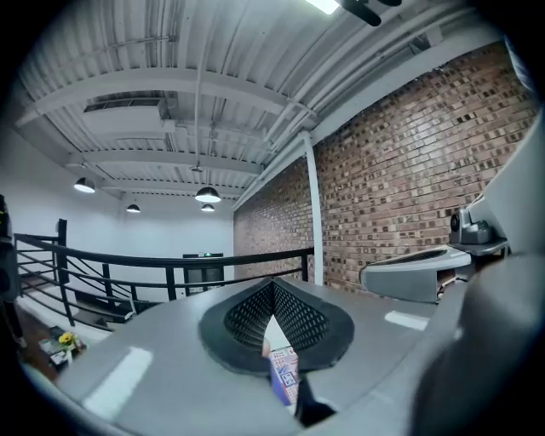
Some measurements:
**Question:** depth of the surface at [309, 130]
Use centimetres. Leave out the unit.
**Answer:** 173.1

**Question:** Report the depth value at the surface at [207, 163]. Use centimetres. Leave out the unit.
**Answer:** 262.2

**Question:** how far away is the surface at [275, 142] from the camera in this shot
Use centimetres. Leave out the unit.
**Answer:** 189.4

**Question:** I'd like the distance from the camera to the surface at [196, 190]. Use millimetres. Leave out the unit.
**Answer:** 4216

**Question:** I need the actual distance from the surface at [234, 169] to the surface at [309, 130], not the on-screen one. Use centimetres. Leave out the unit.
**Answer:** 190.4

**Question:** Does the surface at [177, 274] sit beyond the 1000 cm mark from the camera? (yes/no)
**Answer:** no

